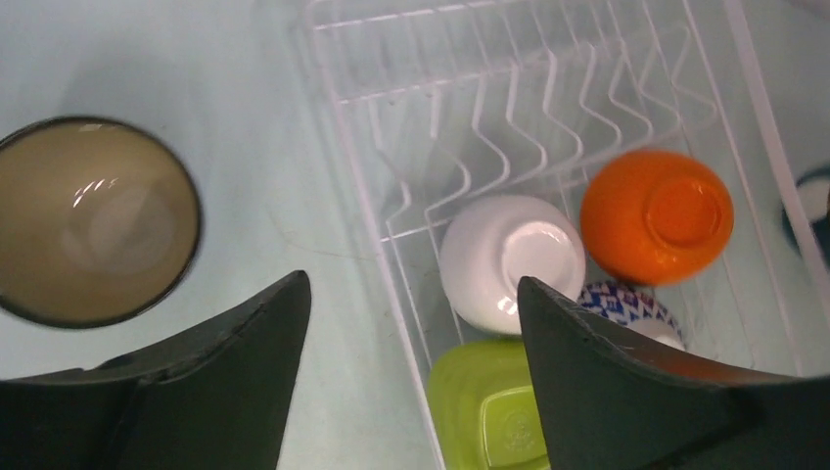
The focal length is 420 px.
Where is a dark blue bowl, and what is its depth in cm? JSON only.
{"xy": [625, 302], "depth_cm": 32.1}
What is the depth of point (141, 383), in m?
0.060
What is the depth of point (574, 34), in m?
0.399
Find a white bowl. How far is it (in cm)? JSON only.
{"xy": [508, 257], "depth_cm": 28.1}
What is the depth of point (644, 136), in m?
0.410
